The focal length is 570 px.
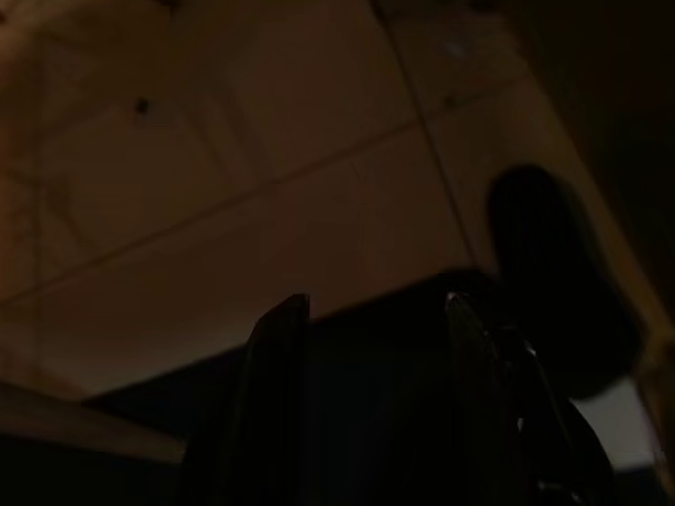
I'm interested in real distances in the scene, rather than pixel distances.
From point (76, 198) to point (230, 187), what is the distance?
279 millimetres

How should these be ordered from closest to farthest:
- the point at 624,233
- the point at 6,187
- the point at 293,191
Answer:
the point at 624,233, the point at 293,191, the point at 6,187

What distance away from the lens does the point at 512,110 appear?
1.906 ft

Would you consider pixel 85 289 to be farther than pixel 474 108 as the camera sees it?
Yes

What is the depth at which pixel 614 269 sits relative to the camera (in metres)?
0.50

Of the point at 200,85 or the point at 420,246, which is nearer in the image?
the point at 420,246

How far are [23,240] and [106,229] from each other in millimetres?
161

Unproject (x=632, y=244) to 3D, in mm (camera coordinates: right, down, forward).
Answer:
(268, -8, 505)

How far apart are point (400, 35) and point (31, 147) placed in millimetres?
626

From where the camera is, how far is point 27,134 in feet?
3.04

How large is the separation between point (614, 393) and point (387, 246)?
25.2 centimetres

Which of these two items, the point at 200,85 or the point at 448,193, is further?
the point at 200,85

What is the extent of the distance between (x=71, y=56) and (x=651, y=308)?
0.92 m

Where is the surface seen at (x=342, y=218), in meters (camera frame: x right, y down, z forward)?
(0.006, -0.039, 0.626)

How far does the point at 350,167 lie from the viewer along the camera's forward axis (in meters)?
0.64

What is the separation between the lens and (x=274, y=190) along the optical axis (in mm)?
681

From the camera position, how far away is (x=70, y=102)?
905 mm

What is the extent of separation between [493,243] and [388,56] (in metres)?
0.26

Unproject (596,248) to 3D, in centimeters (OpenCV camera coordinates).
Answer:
(23.6, -0.4, 50.9)

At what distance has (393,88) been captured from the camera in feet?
2.10

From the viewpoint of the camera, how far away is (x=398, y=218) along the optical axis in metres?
0.60

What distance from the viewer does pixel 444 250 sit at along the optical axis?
0.56m

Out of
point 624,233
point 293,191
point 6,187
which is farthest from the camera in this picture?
point 6,187
